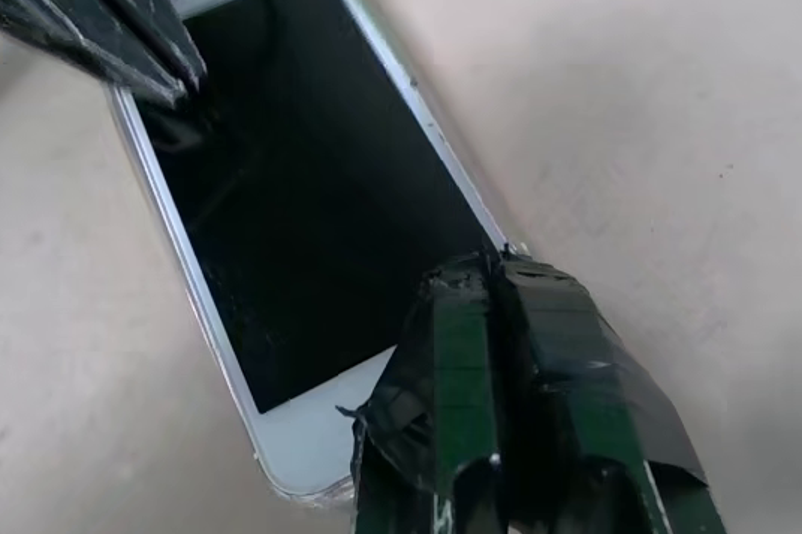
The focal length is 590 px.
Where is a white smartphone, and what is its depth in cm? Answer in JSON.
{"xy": [308, 186], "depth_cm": 11.3}
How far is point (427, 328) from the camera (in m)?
0.070
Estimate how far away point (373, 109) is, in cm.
12.0
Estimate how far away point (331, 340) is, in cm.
10.2
